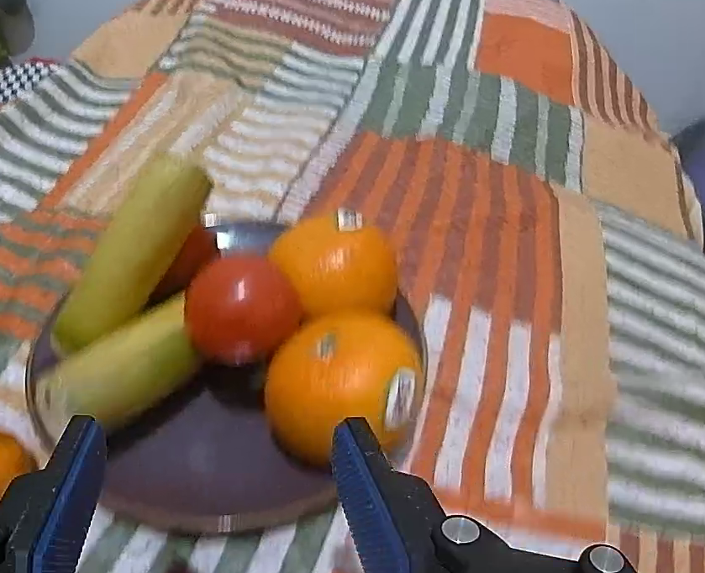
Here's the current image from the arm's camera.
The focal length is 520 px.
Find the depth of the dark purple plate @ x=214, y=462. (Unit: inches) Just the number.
8.0
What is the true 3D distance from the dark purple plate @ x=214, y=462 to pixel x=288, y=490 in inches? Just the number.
1.5
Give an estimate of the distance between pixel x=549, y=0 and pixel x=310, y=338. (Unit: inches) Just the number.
26.6
